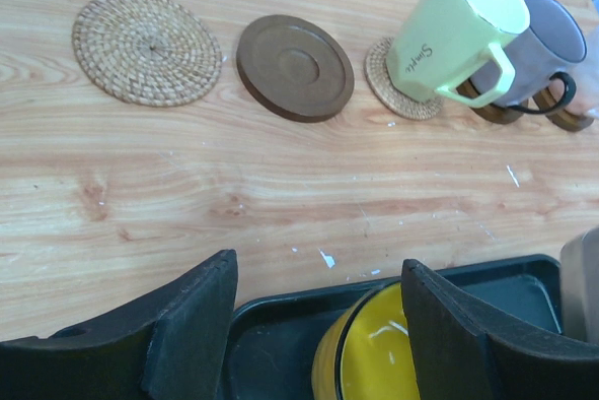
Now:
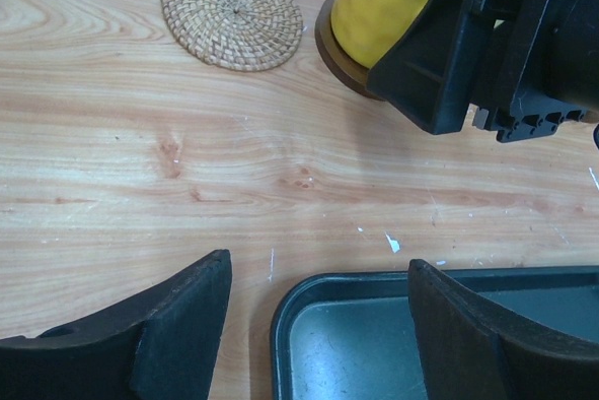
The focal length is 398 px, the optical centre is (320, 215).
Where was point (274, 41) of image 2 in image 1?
[193, 74]
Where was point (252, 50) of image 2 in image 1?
[172, 85]
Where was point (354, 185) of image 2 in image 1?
[285, 207]
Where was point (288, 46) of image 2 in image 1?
[208, 78]
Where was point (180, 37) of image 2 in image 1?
[96, 78]
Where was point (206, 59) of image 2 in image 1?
[124, 98]
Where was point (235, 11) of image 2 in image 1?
[151, 48]
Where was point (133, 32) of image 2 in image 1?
[45, 77]
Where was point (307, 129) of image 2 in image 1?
[234, 157]
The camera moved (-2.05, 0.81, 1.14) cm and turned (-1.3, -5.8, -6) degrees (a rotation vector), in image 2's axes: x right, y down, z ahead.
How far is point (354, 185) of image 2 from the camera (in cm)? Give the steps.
Match in image 1: (285, 207)
Lens distortion: small
Without the rotation = (285, 207) rotated by (1.3, 5.8, 6) degrees = (327, 197)
Shift in x = 327 - 354 = -27 px
Pixels from centre = 327 - 320 = 7 px
Depth = (focal length * move right - pixels from centre * move ahead) / shift = (398 * (-2.05) - 7 * 1.14) / (-27) = (-815.9 - 7.98) / (-27) = -823.88 / (-27) = 30.5 cm
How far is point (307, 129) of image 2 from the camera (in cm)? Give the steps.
Match in image 1: (234, 157)
Lens distortion: small
Without the rotation = (234, 157) rotated by (1.3, 5.8, 6) degrees = (282, 142)
Shift in x = 282 - 307 = -25 px
Pixels from centre = 282 - 320 = -38 px
Depth = (focal length * move right - pixels from centre * move ahead) / shift = (398 * (-2.05) - (-38) * 1.14) / (-25) = (-815.9 - (-43.32)) / (-25) = -772.58 / (-25) = 30.9 cm
